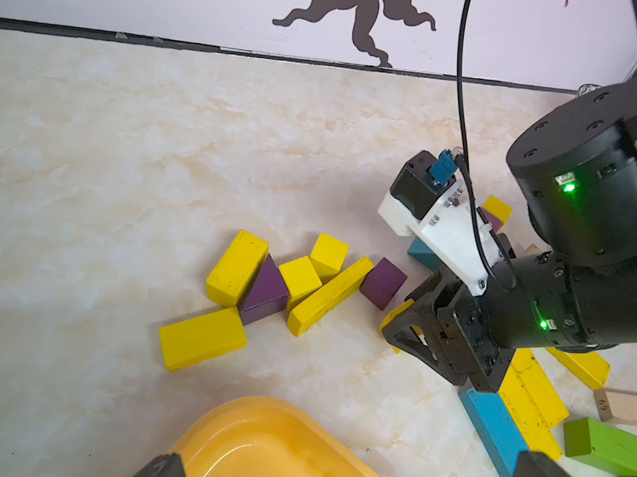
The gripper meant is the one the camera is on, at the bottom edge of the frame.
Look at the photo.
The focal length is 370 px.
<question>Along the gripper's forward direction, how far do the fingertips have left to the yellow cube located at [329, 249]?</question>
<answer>That'd be 24.8 centimetres.</answer>
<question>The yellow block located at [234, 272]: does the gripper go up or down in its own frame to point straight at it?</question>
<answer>The gripper should go down.</answer>
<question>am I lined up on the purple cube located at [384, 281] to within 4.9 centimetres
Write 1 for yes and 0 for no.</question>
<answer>0</answer>
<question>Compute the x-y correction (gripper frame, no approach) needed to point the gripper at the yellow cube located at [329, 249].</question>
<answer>Move the gripper 1.6 centimetres left and 5.0 centimetres down.</answer>
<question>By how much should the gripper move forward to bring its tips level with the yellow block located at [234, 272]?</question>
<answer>20.7 centimetres forward.</answer>
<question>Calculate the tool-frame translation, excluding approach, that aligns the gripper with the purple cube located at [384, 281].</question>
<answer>Move 3.5 centimetres right and 7.5 centimetres down.</answer>
